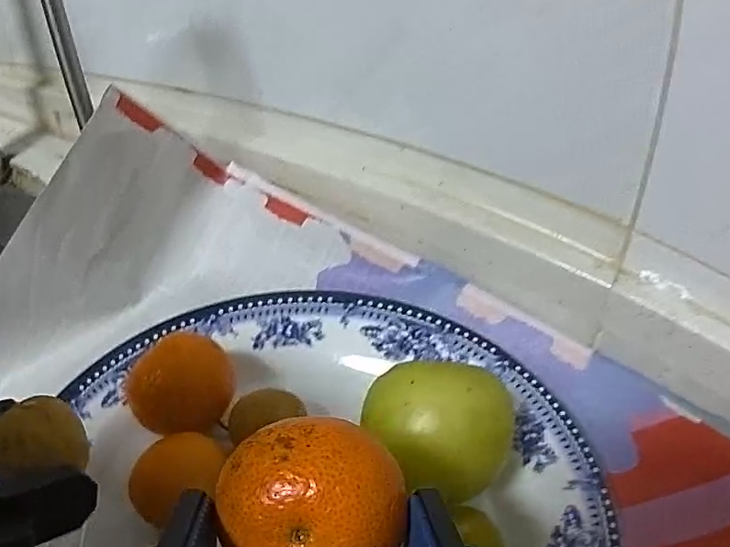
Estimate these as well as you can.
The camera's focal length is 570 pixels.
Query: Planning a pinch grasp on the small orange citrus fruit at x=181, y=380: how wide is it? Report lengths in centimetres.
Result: roughly 4.0 centimetres
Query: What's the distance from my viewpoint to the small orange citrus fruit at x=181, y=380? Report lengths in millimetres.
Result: roughly 194 millimetres
